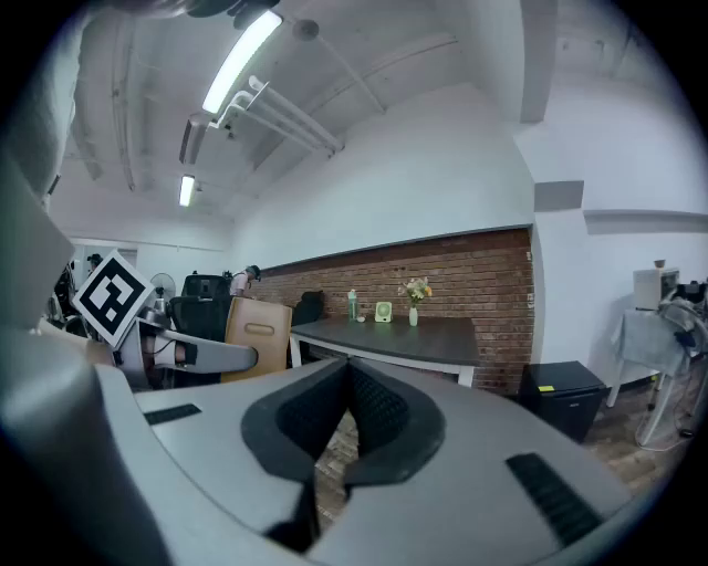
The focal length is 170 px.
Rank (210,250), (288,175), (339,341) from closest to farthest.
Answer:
(339,341) < (288,175) < (210,250)

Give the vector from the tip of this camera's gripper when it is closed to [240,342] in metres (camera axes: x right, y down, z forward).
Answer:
(-0.127, 0.021, 0.063)

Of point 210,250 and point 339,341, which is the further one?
point 210,250

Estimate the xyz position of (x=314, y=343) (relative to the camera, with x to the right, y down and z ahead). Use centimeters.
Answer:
(-24.9, 40.7, 101.4)

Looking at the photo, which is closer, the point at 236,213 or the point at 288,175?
the point at 288,175

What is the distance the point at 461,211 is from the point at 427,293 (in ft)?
2.289

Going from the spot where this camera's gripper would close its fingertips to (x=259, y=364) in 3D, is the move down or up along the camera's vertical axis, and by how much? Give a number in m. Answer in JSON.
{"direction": "down", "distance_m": 0.049}

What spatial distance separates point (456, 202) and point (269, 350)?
146.5 cm

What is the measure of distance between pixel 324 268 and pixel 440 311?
1.417 metres

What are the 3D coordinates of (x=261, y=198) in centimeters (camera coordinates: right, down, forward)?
(-194.6, -172.0, 306.7)

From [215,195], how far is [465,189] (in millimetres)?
4606

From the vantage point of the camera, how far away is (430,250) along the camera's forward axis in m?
1.361

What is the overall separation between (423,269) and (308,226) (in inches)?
59.99

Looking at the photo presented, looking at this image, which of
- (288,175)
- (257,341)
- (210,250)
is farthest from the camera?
(210,250)

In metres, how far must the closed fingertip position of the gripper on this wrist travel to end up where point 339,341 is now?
0.839

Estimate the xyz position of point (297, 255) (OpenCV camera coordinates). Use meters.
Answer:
(-0.778, -0.326, 2.211)

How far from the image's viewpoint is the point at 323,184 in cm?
195.8

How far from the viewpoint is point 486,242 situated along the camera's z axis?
3.595ft

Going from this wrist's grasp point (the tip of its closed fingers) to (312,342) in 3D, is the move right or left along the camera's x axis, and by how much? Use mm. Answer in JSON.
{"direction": "left", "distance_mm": 259}

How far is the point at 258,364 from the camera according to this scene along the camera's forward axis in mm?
172

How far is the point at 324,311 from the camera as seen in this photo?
2070 mm

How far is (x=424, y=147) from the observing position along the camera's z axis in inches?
48.59

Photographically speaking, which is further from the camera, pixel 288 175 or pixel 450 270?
pixel 288 175

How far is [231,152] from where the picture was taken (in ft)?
6.491

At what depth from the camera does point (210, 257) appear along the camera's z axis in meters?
3.544

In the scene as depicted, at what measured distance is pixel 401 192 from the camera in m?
1.379

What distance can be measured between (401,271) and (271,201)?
2.696 m
